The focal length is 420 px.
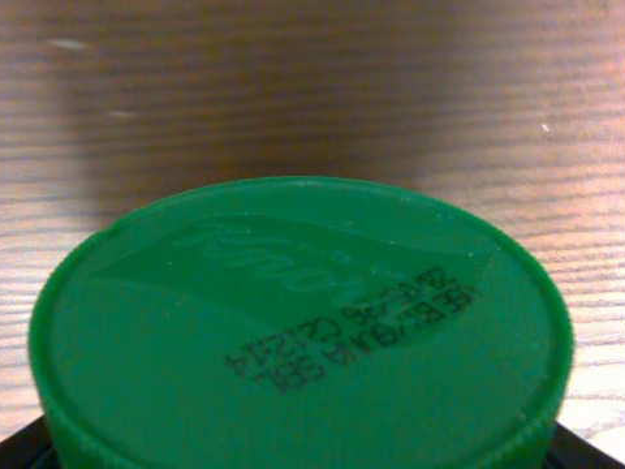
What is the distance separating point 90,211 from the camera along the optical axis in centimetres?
10.4

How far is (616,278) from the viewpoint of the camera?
13.1cm

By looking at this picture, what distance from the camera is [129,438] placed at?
53 mm

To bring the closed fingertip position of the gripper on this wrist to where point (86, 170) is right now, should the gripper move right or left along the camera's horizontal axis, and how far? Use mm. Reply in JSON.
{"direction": "left", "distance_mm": 49}

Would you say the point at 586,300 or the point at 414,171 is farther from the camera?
the point at 586,300

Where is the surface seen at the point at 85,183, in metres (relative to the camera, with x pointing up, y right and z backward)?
(0.013, -0.056, -0.101)

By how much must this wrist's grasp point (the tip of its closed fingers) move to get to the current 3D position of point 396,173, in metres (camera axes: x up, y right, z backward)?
(0.049, 0.027, -0.014)

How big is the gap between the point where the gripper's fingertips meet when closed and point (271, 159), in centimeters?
5.3

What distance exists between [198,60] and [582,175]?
103 mm

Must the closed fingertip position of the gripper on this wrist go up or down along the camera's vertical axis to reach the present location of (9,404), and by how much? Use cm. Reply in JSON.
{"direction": "down", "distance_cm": 1.9}

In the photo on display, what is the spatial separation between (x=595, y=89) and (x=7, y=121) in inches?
5.54

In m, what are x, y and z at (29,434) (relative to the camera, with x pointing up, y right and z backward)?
(-0.030, -0.043, -0.061)

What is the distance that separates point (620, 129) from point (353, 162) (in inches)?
2.73

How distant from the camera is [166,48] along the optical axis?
0.299ft

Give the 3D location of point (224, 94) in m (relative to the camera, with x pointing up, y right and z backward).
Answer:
(0.032, -0.020, -0.097)

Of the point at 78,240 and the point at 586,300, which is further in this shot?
the point at 586,300

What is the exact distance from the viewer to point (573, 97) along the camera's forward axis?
0.107 meters

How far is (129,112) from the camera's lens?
0.095 meters

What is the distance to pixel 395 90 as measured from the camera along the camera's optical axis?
0.332 feet

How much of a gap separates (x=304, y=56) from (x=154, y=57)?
3.3 centimetres

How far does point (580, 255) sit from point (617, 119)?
1.53 inches

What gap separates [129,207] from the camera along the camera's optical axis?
0.104 metres

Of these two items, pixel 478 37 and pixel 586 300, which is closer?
pixel 478 37

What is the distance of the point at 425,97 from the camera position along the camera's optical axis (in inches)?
4.04

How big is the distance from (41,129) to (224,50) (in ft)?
0.153
